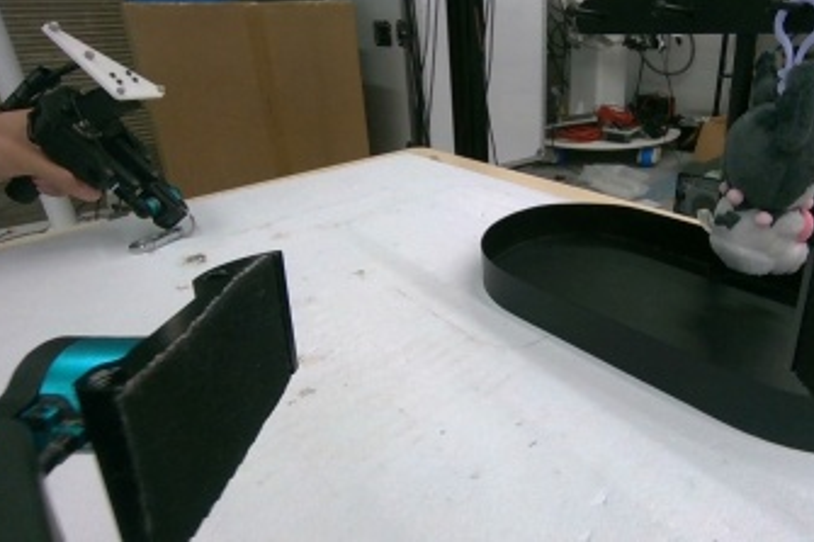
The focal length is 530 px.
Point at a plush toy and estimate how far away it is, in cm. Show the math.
Position in the image: (761, 224)
Endpoints: (745, 270), (796, 65)
Size in pixels = √((796 − 745)² + (270 − 65)²) = 211 px
Real size ≈ 12.1 cm
Distance = focal length × real size ÷ size in pixels = 530 × 12.1 ÷ 211 = 30.4 cm
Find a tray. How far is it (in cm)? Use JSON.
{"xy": [606, 271], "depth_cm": 40.6}
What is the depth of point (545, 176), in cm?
285.8
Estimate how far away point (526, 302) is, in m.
0.340
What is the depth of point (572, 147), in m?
2.935
